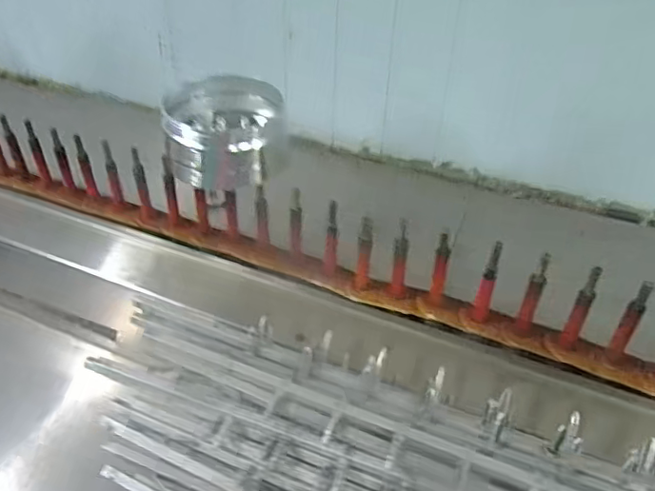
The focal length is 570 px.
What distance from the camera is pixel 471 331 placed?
737 mm

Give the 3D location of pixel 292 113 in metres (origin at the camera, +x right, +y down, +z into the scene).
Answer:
(-0.071, -0.259, 1.100)

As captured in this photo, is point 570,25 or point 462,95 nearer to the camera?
point 570,25

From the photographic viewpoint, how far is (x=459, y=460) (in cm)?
56.6

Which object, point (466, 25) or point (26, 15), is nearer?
point (466, 25)

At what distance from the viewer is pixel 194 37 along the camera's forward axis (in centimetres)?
107.9

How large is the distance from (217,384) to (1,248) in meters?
0.59

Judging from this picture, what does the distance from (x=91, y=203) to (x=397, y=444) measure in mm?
604

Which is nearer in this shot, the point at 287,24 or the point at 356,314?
the point at 356,314

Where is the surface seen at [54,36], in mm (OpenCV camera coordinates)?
(-615, -470, 1213)

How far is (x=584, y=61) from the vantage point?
2.892ft

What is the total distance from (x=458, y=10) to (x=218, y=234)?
50.6 cm

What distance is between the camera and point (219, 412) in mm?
631

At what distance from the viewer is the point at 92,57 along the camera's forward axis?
1.21 m

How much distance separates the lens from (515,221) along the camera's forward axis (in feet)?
3.08

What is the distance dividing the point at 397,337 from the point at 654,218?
1.603 feet

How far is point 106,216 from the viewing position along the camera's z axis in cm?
89.5

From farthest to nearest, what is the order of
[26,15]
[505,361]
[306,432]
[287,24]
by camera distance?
1. [26,15]
2. [287,24]
3. [505,361]
4. [306,432]

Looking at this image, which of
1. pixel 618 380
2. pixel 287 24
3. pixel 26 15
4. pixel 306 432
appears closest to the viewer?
pixel 306 432

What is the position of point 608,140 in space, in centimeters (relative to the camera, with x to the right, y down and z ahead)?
(44.6, -16.9, 93.6)

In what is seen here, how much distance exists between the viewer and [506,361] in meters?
0.81

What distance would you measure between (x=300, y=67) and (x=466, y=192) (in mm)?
378

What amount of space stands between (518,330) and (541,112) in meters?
0.41
